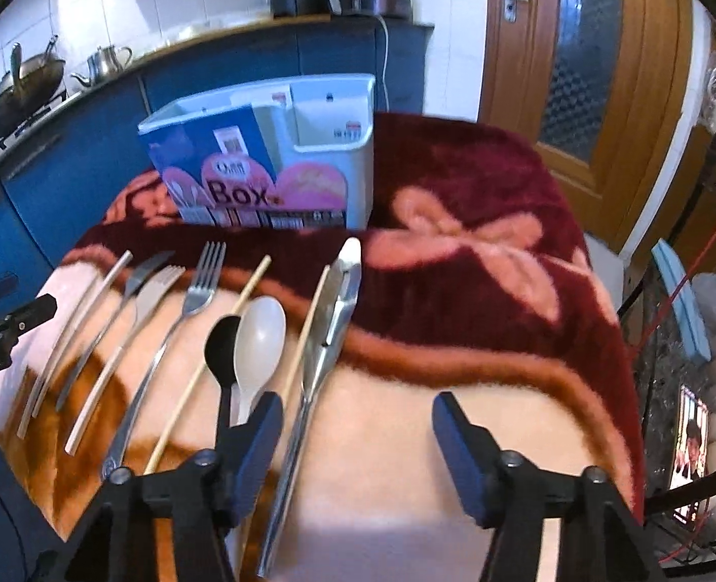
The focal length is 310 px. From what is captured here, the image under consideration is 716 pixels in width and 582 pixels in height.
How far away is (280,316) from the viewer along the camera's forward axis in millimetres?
171

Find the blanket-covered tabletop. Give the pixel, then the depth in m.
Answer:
(397, 465), 0.124 m

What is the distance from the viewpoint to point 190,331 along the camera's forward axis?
0.179 meters

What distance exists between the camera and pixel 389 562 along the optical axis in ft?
0.306

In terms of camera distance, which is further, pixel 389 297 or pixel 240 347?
pixel 389 297

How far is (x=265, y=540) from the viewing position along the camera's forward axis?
0.324 feet

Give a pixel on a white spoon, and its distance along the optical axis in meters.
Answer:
(260, 342), 0.165 meters

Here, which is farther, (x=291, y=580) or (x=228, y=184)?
(x=228, y=184)

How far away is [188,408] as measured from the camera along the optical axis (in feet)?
0.474

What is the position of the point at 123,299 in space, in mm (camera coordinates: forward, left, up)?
(201, 191, -3)

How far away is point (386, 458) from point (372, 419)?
0.021 meters

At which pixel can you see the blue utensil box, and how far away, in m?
[272,170], 0.199 m

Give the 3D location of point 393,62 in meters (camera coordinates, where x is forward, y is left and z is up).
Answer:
(1.034, -0.148, 0.957)

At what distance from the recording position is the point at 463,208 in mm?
265

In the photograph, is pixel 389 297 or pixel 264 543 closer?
pixel 264 543

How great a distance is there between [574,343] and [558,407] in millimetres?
48

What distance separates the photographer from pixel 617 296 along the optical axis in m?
0.948

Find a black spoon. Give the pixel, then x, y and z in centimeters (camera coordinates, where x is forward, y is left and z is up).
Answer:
[222, 352], at (15.6, 7.4, -3.3)

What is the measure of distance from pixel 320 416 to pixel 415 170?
0.256m

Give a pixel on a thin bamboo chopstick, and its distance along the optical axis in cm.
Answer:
[201, 367], 16.1 cm

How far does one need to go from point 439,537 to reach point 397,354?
97mm

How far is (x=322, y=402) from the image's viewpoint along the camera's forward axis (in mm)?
147
